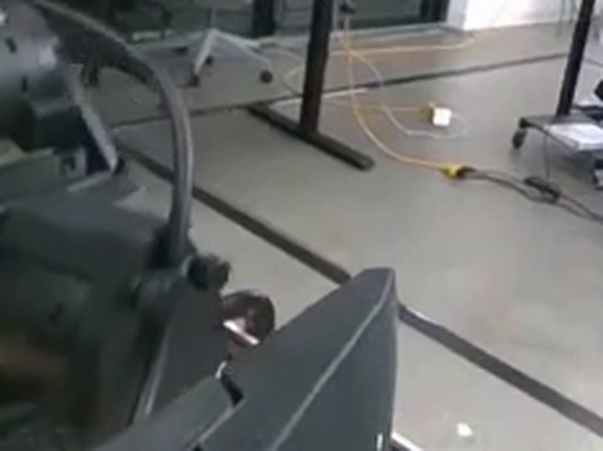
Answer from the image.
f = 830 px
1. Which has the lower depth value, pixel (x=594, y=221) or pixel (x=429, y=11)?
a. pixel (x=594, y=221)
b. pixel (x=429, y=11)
a. pixel (x=594, y=221)
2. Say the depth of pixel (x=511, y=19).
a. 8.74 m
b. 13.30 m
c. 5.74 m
c. 5.74 m
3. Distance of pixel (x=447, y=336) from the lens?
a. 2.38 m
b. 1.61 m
a. 2.38 m
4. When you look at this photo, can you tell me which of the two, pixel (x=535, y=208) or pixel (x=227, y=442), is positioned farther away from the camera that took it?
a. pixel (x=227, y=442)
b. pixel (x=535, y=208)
b. pixel (x=535, y=208)
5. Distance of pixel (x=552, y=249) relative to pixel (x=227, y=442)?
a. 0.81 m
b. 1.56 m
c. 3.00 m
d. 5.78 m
c. 3.00 m
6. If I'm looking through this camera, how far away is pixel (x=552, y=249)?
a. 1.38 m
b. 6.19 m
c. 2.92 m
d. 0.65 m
c. 2.92 m
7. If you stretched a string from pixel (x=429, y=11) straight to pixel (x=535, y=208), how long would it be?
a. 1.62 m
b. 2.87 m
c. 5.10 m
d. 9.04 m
b. 2.87 m
